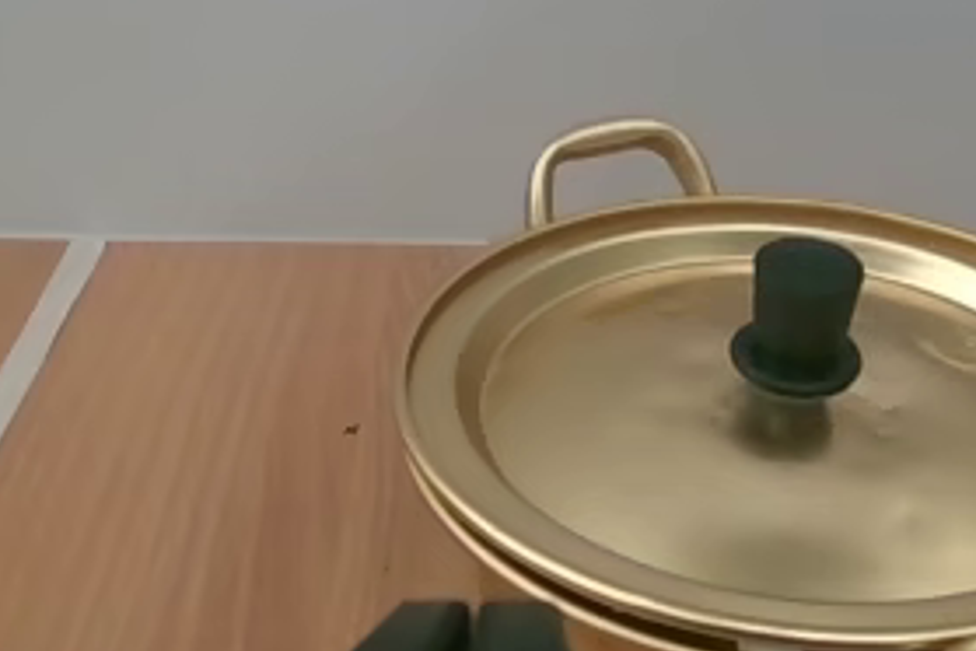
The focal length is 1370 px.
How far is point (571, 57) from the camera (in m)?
0.465
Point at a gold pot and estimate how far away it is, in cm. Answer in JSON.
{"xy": [844, 481], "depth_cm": 26.1}
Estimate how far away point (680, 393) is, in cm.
28.4
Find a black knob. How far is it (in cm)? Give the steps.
Location: (795, 351)
Edge pixels: (794, 397), (800, 240)
Apparent size = sqrt((800 - 794)^2 + (397 - 240)^2) = 157 px
Real size ≈ 3.3 cm
Depth = focal length * real size / apparent size = 1370 * 3.3 / 157 = 28.8 cm
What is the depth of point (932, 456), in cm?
27.0
